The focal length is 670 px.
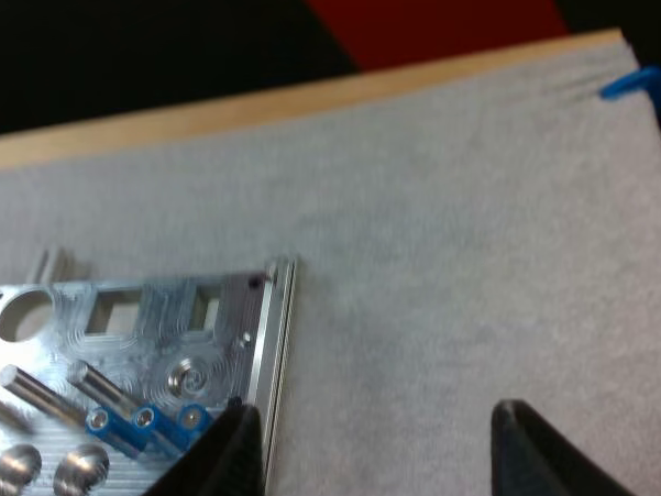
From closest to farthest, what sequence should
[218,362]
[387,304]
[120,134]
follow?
1. [218,362]
2. [387,304]
3. [120,134]

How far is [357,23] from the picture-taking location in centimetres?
99.4

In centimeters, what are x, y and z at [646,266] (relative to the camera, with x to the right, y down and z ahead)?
(23.7, 1.4, 50.2)

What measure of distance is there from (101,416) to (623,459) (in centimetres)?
33.6

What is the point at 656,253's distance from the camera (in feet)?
1.660

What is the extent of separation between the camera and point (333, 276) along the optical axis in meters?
0.563

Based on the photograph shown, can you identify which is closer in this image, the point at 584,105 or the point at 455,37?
the point at 584,105

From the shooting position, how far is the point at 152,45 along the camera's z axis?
3.346 ft

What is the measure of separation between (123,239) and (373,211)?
0.241 metres

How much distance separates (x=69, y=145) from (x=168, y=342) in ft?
1.126

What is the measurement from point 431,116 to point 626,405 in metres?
0.314

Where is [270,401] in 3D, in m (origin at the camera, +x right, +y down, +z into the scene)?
(-0.044, 0.112, 0.488)

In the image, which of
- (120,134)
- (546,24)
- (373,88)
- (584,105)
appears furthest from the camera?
(546,24)

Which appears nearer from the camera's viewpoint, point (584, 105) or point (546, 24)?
point (584, 105)

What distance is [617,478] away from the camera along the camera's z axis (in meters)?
0.425

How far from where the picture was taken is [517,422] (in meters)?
0.097

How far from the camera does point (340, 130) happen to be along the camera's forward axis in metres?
0.654

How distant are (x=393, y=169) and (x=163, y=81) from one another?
595 mm

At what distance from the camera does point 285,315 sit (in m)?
0.539

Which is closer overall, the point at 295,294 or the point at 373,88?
the point at 295,294

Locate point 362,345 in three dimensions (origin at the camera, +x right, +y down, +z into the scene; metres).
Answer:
(0.025, 0.077, 0.521)

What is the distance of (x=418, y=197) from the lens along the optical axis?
1.930 feet

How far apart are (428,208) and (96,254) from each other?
12.36 inches
